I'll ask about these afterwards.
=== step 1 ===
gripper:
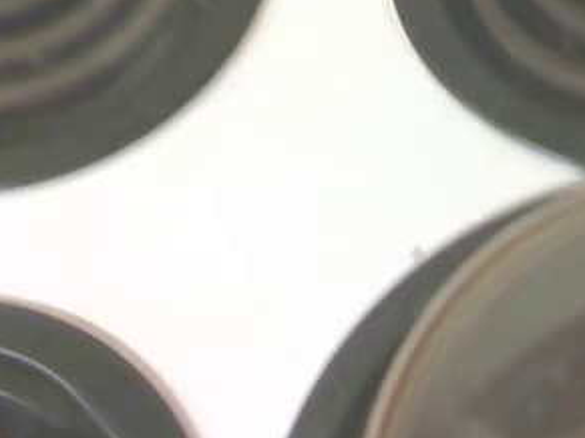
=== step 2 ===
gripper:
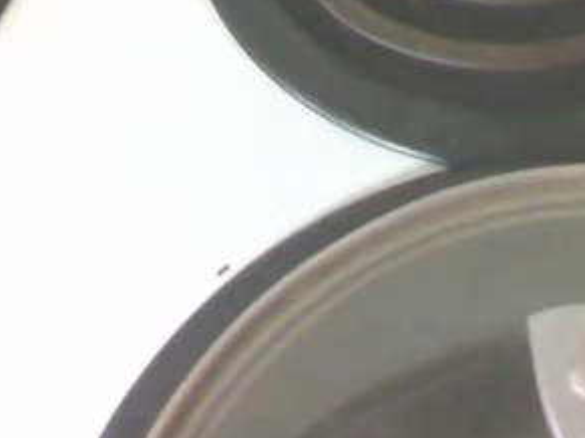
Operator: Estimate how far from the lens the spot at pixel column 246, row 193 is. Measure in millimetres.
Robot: approximately 316 mm
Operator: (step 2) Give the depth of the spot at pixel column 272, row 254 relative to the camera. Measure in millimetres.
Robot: approximately 309 mm
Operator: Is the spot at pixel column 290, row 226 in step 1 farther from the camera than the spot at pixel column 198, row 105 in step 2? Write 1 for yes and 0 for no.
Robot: 1
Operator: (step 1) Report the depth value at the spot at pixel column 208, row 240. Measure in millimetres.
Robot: approximately 386 mm
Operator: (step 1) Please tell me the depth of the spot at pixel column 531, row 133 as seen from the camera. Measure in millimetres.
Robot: approximately 378 mm
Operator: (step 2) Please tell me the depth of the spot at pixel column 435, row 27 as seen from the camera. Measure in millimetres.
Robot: approximately 315 mm
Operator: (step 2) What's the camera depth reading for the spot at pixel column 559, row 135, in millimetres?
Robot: approximately 305 mm
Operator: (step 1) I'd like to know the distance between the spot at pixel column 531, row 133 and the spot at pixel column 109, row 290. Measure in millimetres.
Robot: approximately 142 mm
